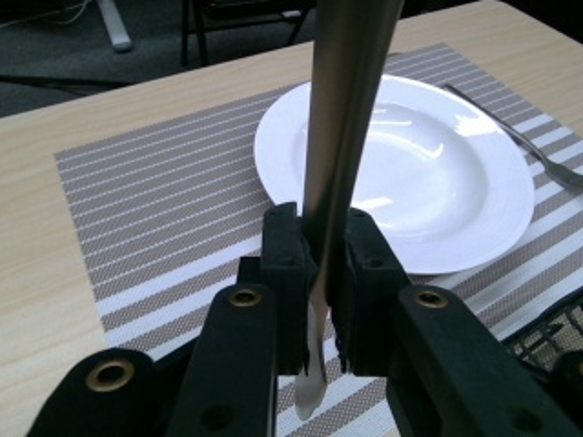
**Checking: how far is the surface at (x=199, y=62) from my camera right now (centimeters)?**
about 150.7 centimeters

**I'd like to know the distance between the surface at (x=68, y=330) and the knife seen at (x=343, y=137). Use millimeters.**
about 235 millimeters

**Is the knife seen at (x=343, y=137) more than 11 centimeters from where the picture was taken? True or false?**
false

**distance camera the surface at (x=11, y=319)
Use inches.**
about 9.3 inches

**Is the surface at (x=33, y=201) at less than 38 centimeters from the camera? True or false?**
true

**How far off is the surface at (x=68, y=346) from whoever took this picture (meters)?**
about 0.230 meters

